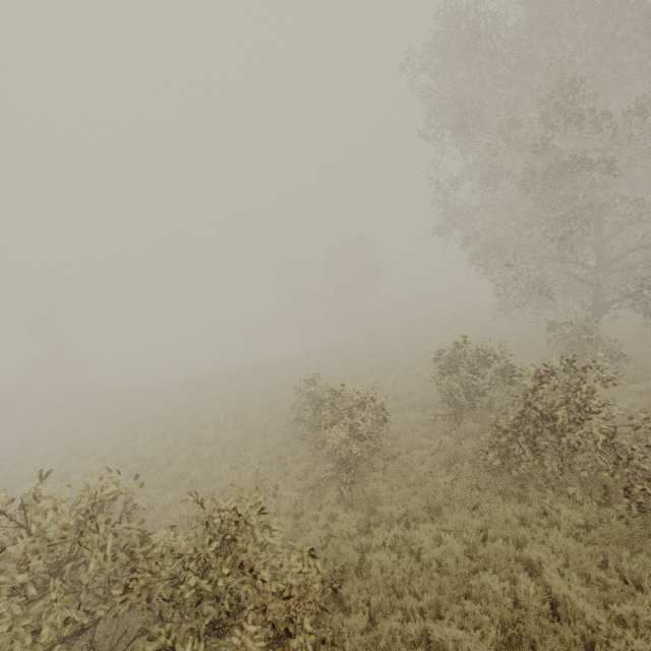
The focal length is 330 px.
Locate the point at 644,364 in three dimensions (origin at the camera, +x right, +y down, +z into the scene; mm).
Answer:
(12644, 1553, 12906)

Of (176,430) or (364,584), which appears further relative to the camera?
(176,430)

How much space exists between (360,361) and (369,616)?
1688 centimetres

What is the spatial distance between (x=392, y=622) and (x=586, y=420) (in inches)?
204

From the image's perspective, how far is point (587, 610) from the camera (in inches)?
185

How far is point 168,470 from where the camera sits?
11.2 meters

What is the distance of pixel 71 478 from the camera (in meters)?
11.6

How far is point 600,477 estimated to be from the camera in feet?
24.2

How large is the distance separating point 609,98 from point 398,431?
1708 centimetres

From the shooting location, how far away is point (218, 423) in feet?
48.3

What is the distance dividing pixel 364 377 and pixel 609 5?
55.2ft

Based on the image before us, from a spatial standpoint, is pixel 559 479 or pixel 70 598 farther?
pixel 559 479

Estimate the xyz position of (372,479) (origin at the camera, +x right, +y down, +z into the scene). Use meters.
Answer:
(1.28, 4.16, 8.80)

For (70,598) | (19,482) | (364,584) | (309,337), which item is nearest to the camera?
(70,598)

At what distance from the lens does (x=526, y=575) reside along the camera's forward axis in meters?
5.53

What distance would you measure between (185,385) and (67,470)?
11.1 m

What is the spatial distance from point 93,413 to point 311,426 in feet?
51.2

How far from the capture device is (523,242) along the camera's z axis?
16344 millimetres

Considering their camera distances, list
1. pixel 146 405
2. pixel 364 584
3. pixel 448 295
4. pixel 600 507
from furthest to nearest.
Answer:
1. pixel 448 295
2. pixel 146 405
3. pixel 600 507
4. pixel 364 584

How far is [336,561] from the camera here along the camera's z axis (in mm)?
6605

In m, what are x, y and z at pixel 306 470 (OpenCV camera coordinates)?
(-0.60, 4.62, 10.38)

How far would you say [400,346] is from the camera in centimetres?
2442

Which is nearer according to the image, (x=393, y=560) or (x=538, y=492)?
(x=393, y=560)
